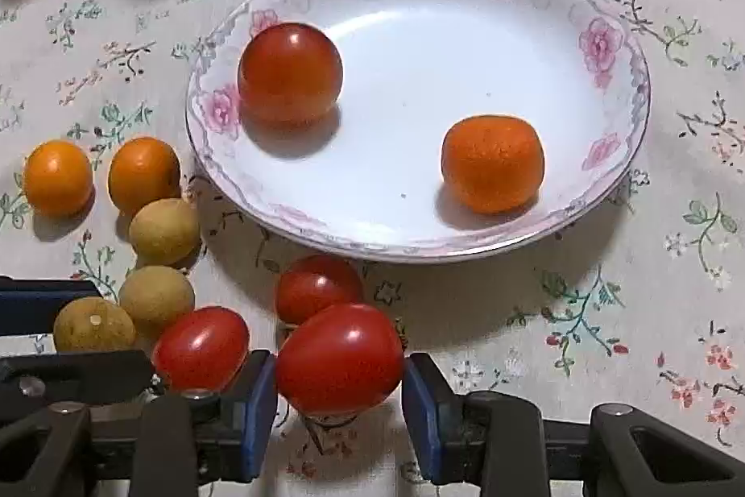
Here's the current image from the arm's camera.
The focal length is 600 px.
Which of the dimpled-skinned orange at x=494, y=160 or the oval red tomato at x=341, y=360 could be slid left, as the camera sees it, without getting any closer to the other?
the oval red tomato
If the dimpled-skinned orange at x=494, y=160 were pushed sideways toward the image's nearest edge, would it go right or left?
right
